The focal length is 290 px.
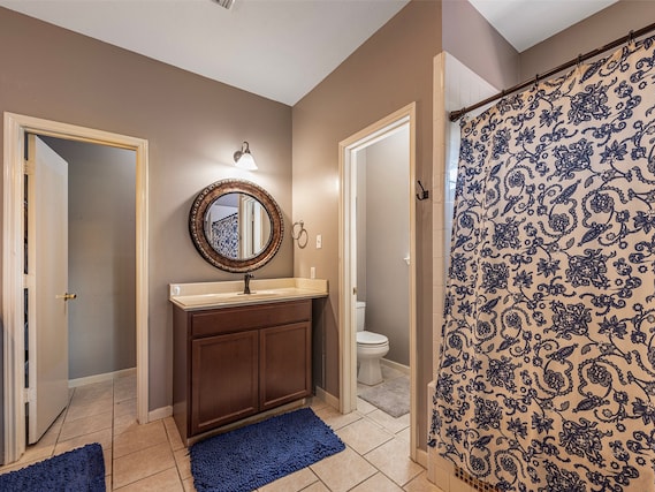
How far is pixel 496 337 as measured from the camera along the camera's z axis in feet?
4.29

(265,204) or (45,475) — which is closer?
(45,475)

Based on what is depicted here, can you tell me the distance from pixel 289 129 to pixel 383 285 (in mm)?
1911

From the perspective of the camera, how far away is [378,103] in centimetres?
196

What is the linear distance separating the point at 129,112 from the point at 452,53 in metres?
2.20

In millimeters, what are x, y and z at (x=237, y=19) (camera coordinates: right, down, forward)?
(-572, -1447, 1871)

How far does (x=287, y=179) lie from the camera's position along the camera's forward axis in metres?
2.83

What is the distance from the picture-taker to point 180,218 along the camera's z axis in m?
2.31

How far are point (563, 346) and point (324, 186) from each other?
186 centimetres

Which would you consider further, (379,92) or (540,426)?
(379,92)

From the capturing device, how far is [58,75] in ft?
6.30

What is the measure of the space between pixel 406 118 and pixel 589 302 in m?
1.30

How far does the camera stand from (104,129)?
80.6 inches

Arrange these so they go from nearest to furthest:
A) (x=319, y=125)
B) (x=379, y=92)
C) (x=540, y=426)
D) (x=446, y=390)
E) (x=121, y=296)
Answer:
(x=540, y=426)
(x=446, y=390)
(x=379, y=92)
(x=319, y=125)
(x=121, y=296)

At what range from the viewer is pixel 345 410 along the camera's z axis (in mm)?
2221

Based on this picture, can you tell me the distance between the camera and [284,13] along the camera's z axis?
1.81 meters

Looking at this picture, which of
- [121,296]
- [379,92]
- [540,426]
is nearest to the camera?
[540,426]

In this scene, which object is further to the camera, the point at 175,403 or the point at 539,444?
the point at 175,403

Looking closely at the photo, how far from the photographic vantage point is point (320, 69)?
236cm

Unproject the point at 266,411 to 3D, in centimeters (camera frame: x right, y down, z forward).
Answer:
(-45, 122, 216)

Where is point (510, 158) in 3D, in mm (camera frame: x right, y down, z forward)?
(834, -398, 1316)

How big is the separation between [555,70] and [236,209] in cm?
224

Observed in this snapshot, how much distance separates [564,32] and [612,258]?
178cm
